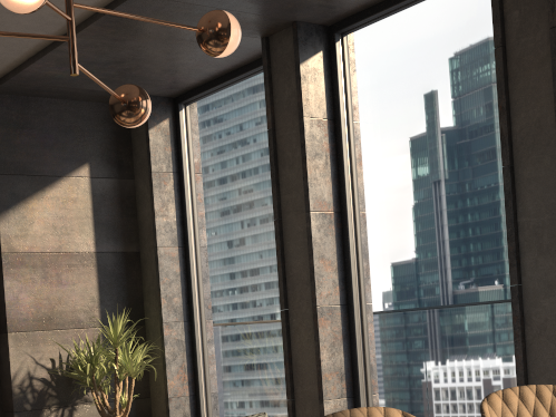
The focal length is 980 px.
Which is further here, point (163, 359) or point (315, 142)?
point (163, 359)

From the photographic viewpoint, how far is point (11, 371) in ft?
23.8

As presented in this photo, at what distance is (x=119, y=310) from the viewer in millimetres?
7886

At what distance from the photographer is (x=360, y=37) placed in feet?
21.1

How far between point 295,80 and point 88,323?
104 inches

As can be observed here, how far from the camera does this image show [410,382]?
598 cm

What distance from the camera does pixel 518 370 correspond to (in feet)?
16.3

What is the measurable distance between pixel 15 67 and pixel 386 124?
2708mm

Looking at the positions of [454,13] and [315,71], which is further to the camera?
[315,71]

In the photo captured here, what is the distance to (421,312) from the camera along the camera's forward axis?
5928mm

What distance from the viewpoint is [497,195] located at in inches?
217

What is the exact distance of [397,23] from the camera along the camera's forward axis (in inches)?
243

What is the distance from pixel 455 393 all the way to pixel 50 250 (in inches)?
137

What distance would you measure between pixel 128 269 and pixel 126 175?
0.77 meters

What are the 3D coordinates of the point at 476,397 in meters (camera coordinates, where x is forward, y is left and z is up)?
(5.56, -1.13, -1.07)

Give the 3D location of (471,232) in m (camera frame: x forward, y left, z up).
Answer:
(5.65, -1.09, -0.14)

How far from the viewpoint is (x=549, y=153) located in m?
4.93

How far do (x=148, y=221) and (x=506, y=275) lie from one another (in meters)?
3.42

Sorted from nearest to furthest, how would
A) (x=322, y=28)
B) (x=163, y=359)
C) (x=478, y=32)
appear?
(x=478, y=32), (x=322, y=28), (x=163, y=359)

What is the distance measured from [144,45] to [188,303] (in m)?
2.20

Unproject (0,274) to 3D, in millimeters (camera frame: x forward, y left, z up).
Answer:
(7375, 2099, -495)

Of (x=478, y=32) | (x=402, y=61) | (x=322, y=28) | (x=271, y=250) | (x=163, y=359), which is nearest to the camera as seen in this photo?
(x=478, y=32)
